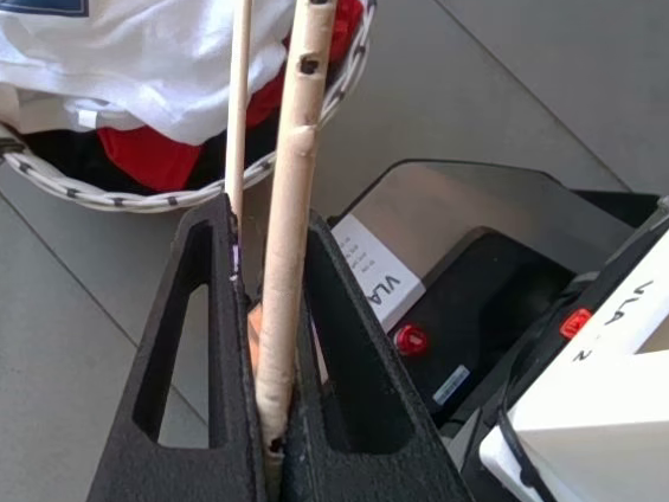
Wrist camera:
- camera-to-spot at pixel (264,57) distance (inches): 23.4
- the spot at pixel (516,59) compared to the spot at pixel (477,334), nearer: spot at pixel (477,334)
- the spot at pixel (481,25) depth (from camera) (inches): 43.8
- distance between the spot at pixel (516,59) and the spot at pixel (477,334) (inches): 20.0
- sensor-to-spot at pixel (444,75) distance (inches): 42.7
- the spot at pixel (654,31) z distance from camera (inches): 46.4
